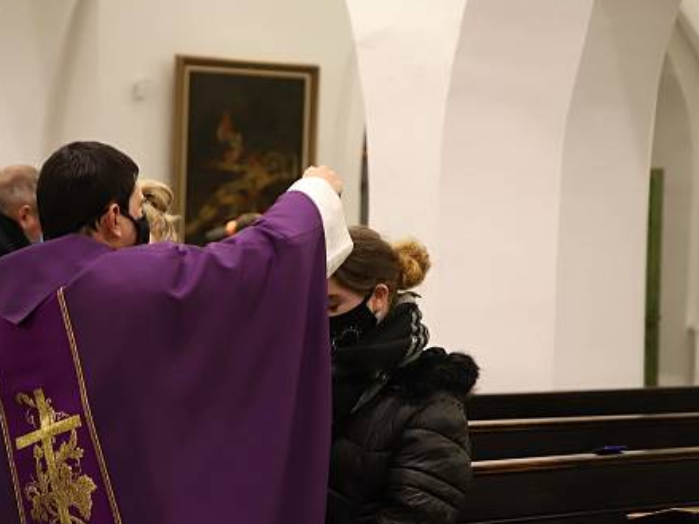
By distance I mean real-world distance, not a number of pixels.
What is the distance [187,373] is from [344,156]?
9.37m

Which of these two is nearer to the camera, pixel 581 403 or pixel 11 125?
pixel 581 403

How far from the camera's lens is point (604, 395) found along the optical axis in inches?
240

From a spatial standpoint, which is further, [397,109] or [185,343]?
[397,109]

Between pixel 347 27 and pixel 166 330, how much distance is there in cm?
924

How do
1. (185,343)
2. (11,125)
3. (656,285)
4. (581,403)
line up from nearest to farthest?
(185,343) → (581,403) → (11,125) → (656,285)

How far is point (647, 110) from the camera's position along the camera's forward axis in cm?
649

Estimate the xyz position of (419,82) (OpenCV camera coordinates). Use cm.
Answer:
(28, -72, 641)

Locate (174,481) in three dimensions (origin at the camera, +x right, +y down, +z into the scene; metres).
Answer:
(-0.35, 0.45, 3.21)

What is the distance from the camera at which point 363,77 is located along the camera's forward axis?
21.9ft

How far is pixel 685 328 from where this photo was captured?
12262mm

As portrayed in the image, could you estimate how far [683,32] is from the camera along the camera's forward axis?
11869 mm

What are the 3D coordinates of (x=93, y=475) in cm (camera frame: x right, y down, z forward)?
(-53, 44, 328)

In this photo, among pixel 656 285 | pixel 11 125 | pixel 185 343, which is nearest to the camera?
pixel 185 343

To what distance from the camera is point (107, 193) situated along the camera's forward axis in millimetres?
3360

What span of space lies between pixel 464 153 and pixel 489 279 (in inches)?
20.1

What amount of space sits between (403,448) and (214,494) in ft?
1.31

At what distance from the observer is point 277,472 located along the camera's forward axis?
3.24 m

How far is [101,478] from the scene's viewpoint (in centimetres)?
327

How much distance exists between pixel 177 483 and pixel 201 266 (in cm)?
44

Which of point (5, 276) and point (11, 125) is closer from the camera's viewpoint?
point (5, 276)

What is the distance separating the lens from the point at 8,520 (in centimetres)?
346

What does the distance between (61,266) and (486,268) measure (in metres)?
3.23
